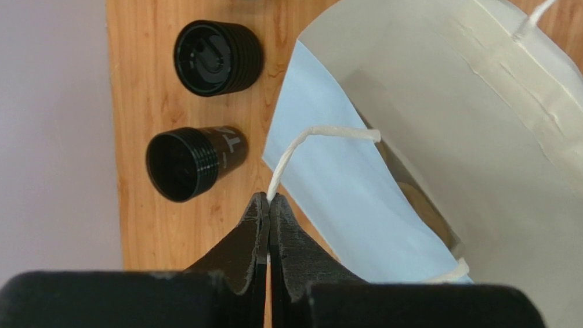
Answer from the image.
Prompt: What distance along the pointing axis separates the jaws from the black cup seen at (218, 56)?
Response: Approx. 308 millimetres

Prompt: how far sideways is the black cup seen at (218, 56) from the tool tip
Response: Left by 67 millimetres

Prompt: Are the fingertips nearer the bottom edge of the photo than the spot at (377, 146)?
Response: Yes

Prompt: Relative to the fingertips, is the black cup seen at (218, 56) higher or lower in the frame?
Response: Higher

